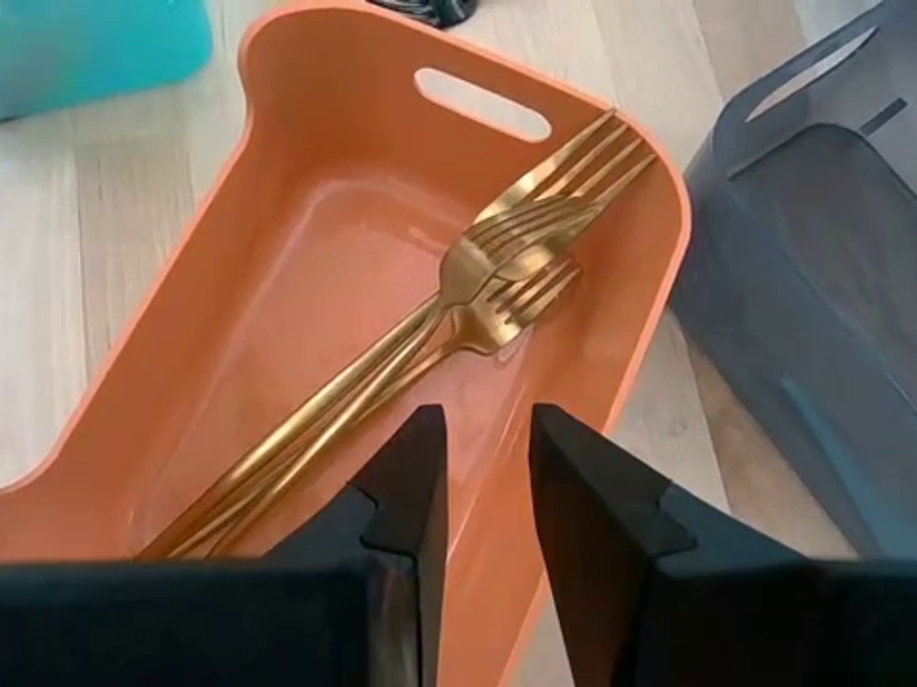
the orange bin at (x=295, y=115) lateral side vs the fingertips: left
the grey bin at (x=847, y=250) alignment move from the gripper's centerline: 16.8 centimetres to the right, 0.0 centimetres up
the gold forks at (x=484, y=270) from gripper fingertips: 9.1 centimetres
